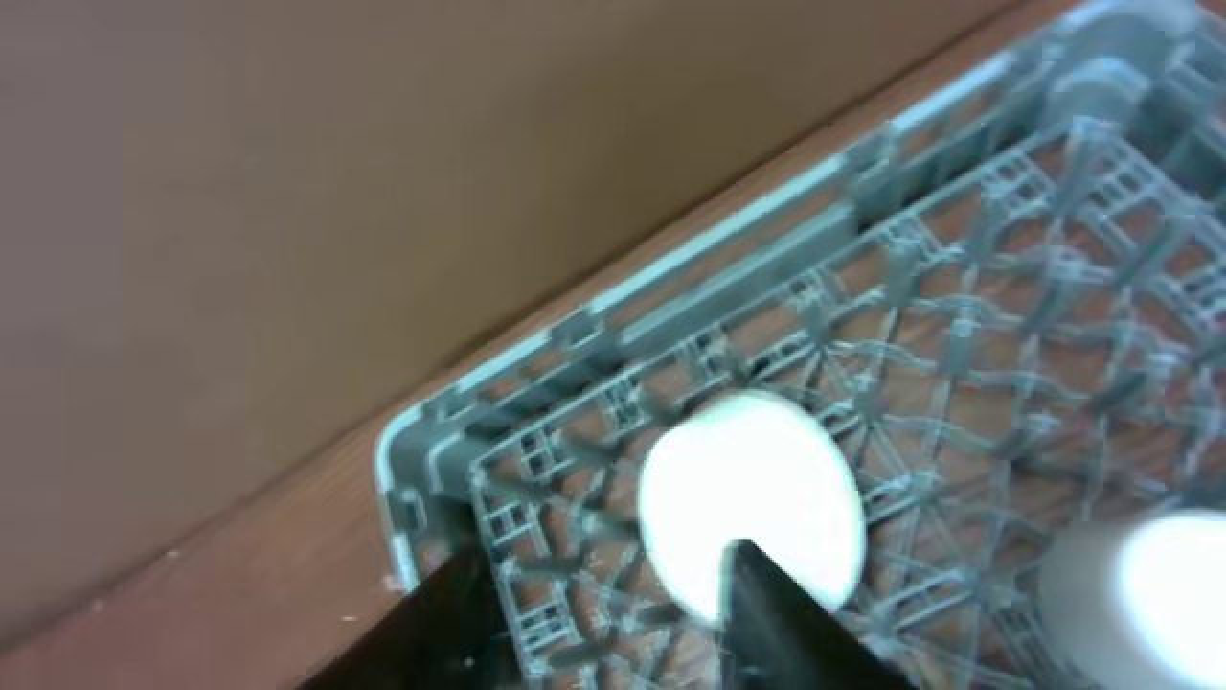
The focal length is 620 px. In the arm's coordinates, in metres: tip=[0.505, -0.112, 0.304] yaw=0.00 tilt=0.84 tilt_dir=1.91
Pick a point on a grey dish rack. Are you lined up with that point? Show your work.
Grey dish rack: at (964, 288)
Spot straight below the gripper: (791, 573)
Offset right in the picture ≈ 0.115 m
Offset up in the picture ≈ 0.161 m
Picture right, in the arm's axes = (cos(yaw), sin(yaw)) = (cos(0.00), sin(0.00)) = (1.000, 0.000)
Picture up, in the arm's axes = (-sin(yaw), cos(yaw)) = (0.000, 1.000)
Move = offset right · picture right + offset up · picture up = 0.115 · (1.000, 0.000) + 0.161 · (0.000, 1.000) = (0.115, 0.161) m
Goal = tip + move = (0.505, -0.112) + (0.115, 0.161) = (0.620, 0.049) m
Distance to move = √(0.115² + 0.161²) = 0.198 m
Lined up (within 0.02 m)? 0.198 ≥ 0.02, so no
